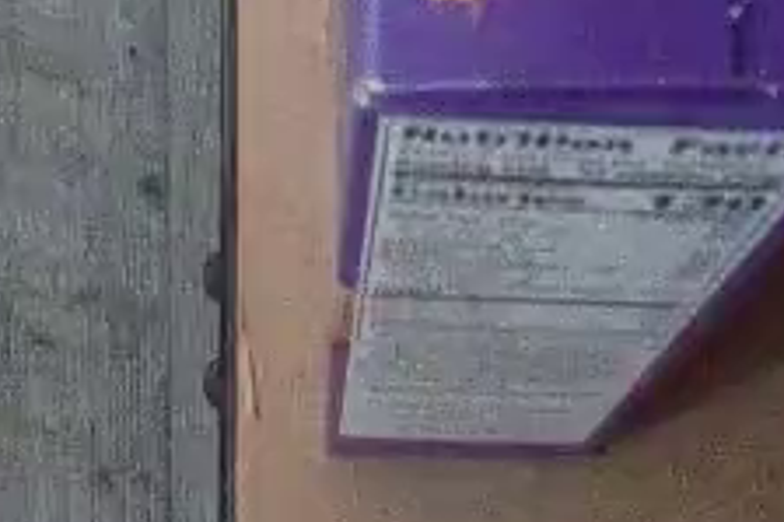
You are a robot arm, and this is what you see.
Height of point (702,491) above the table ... 0.000 metres.
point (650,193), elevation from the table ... 0.177 metres.
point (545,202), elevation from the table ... 0.173 metres.
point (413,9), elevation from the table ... 0.202 metres.
